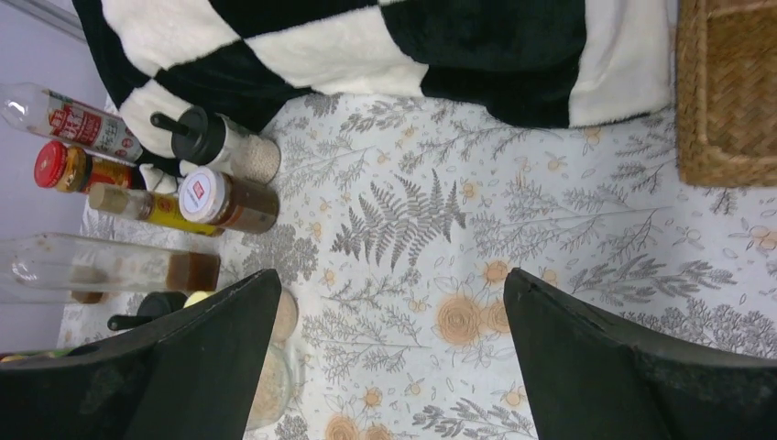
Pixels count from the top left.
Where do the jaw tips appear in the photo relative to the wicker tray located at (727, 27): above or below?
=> below
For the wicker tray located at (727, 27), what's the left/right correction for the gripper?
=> 23cm right
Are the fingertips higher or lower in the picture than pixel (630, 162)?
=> lower
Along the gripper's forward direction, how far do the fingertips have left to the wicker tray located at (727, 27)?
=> 19cm
